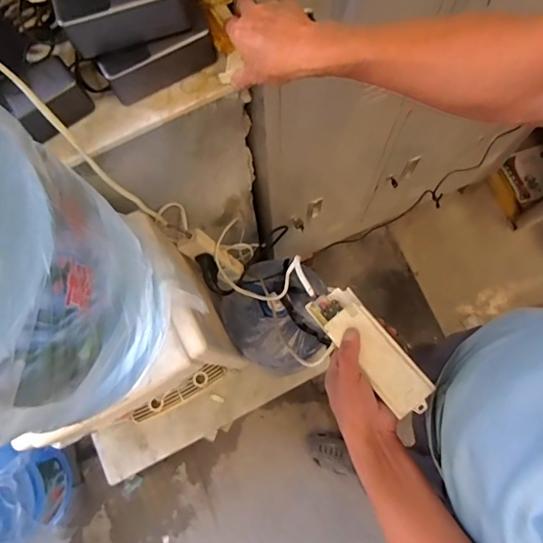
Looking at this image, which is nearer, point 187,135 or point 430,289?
point 187,135

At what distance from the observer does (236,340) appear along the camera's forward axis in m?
0.992

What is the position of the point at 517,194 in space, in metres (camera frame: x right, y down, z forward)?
(0.895, -0.281, 1.493)

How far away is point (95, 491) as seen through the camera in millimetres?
1308

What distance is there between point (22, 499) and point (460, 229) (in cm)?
151.7

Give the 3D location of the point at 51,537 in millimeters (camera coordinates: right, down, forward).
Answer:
(-544, 658, 1078)

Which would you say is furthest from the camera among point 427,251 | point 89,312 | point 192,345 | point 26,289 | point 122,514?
point 427,251

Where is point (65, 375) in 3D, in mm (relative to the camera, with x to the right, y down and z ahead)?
(-166, 84, 347)

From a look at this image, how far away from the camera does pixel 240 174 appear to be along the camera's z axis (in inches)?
34.48

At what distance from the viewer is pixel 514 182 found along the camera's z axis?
1522mm

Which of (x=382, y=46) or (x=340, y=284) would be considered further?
(x=340, y=284)

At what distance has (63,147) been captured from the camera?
1.631ft

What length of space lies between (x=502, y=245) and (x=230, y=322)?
1.051 m

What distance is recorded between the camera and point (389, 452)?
44.1 centimetres

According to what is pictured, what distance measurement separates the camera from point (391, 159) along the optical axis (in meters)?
1.085

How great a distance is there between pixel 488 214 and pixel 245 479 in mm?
1227

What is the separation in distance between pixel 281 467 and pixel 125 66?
120.5 centimetres

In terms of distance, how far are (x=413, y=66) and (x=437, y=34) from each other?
0.102ft

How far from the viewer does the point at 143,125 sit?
502 millimetres

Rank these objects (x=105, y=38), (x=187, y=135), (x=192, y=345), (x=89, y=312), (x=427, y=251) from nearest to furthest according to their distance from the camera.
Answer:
(x=89, y=312), (x=105, y=38), (x=192, y=345), (x=187, y=135), (x=427, y=251)

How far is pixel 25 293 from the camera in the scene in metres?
0.262

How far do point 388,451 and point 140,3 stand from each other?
0.528m

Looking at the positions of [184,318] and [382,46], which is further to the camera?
[184,318]
